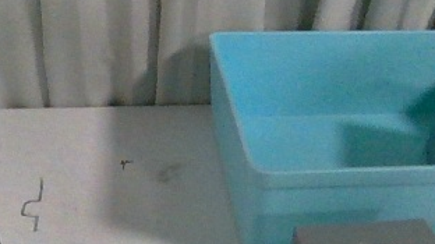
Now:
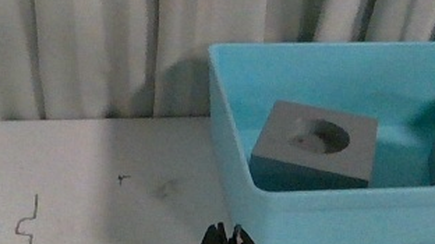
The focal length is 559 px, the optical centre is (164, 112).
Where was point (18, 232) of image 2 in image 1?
[24, 213]
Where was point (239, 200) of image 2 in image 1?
[238, 181]
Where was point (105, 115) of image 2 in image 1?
[108, 102]
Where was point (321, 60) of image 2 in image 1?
[320, 48]
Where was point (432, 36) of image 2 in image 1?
[431, 23]
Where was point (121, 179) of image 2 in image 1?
[124, 164]
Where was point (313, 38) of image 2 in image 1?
[312, 25]
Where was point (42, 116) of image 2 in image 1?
[46, 103]
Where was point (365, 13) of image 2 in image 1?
[364, 2]
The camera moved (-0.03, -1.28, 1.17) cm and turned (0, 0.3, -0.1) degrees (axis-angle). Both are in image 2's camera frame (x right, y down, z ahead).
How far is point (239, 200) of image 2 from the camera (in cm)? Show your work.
Match in image 1: (238, 181)
Lens distortion: small
With the camera's turn undone = (238, 181) rotated by (0, -0.3, 0.1) degrees = (235, 181)
Disparity in y = 181 - 200 = -19 px
Pixels from centre = 181 - 112 = 69 px
Depth = (focal length * move down - pixels from centre * move ahead) / disparity = (559 * (-1.28) - 69 * 1.17) / (-19) = (-715.52 - 80.73) / (-19) = -796.25 / (-19) = 41.9 cm
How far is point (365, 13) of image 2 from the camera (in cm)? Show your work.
Match in image 1: (364, 2)
Lens distortion: small
With the camera's turn undone = (364, 2) rotated by (0, -0.3, 0.1) degrees = (361, 3)
Disparity in y = 3 - 13 = -10 px
Pixels from centre = 3 - 112 = -109 px
Depth = (focal length * move down - pixels from centre * move ahead) / disparity = (559 * (-1.28) - (-109) * 1.17) / (-10) = (-715.52 - (-127.53)) / (-10) = -587.99 / (-10) = 58.8 cm
